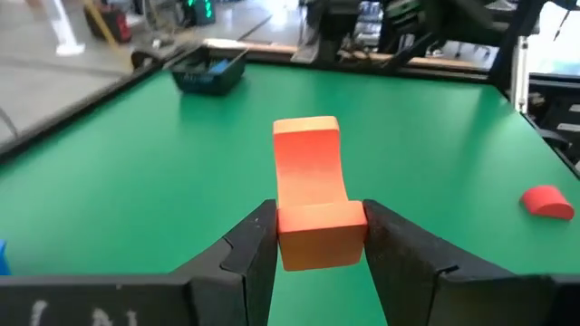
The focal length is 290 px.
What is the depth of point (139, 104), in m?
0.514
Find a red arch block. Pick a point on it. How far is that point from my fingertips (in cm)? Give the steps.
Where the fingertips would meet: at (319, 217), depth ≈ 11.0 cm
Red arch block: at (310, 185), depth ≈ 11.7 cm
Forward = object depth - fingertip depth = 11.7 - 11.0 = 0.7 cm
Right of the fingertips ≈ -0.3 cm
Down from the fingertips ≈ -1.2 cm
Distance = sqrt(forward^2 + right^2 + down^2) = sqrt(0.7^2 + (-0.3)^2 + (-1.2)^2) = 1.4 cm
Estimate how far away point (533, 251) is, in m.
0.282
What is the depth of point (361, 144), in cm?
42.8
